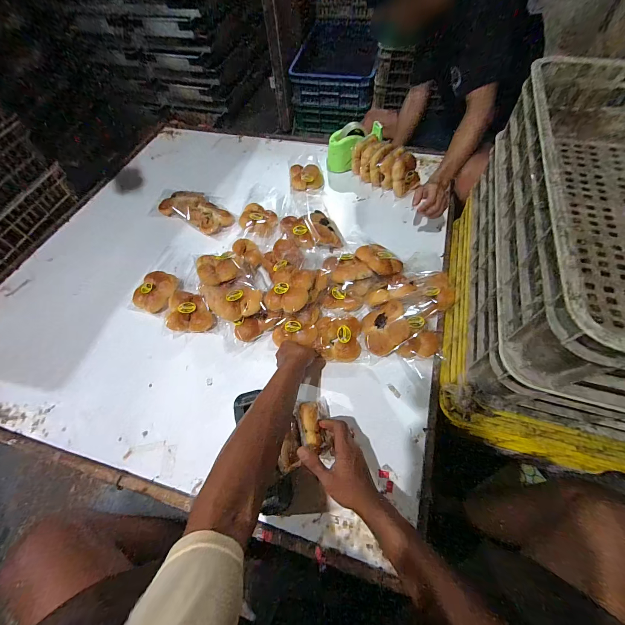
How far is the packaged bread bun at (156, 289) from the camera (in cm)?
75.4
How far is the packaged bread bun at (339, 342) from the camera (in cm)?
68.8
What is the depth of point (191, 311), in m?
0.692
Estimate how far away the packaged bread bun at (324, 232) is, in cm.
80.5
